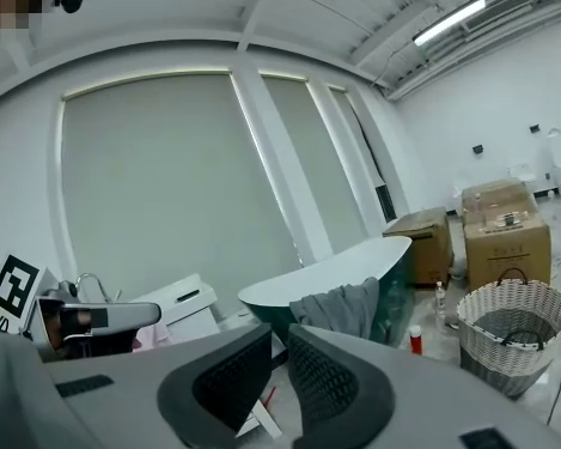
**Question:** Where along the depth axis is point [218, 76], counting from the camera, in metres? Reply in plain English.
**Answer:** Estimated at 1.48 m.

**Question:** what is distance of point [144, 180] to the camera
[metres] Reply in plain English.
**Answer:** Its depth is about 1.07 m.

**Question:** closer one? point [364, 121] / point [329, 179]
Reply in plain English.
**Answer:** Point [329, 179] is closer to the camera.

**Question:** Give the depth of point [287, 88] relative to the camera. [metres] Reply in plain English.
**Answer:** About 1.85 m from the camera.

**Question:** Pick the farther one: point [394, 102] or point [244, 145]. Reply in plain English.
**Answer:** It would be point [394, 102].

